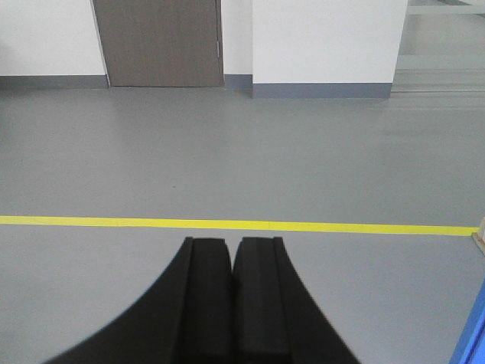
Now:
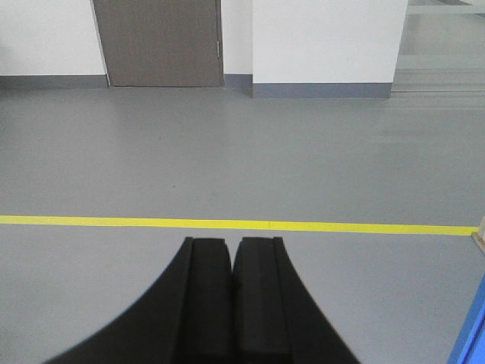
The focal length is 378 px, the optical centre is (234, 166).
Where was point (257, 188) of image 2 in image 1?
[257, 189]
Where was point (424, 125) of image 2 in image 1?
[425, 125]
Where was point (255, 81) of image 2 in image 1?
[255, 81]
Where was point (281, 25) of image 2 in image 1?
[281, 25]
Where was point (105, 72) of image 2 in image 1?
[105, 72]
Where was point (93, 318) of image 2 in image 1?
[93, 318]
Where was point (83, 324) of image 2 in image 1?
[83, 324]
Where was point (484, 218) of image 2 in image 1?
[484, 219]
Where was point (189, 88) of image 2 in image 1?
[189, 88]
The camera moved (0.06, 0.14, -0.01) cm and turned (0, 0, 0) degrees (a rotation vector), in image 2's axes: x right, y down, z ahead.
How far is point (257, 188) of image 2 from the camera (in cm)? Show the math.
Match in image 1: (257, 189)
Lens distortion: small
With the camera's turn undone = (257, 189) rotated by (0, 0, 0) degrees = (257, 189)
Disparity in y = 189 - 188 = 1 px, too small to triangulate
Depth by eye ≈ 171.6 cm
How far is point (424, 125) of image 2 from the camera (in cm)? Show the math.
Match in image 1: (425, 125)
Lens distortion: small
With the camera's turn undone = (425, 125) rotated by (0, 0, 0) degrees = (425, 125)
Disparity in x = 425 - 424 = 1 px, too small to triangulate
Depth by eye ≈ 221.9 cm
